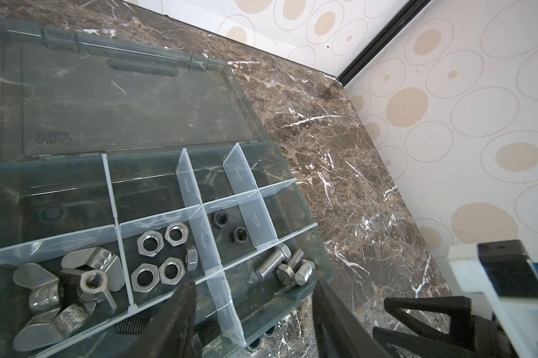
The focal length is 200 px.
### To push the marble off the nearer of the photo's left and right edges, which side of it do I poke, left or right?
left

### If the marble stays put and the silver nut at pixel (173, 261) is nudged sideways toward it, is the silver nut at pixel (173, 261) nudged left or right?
right

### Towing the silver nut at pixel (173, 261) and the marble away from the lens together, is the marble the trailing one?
no

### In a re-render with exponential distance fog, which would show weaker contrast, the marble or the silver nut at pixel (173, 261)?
the marble

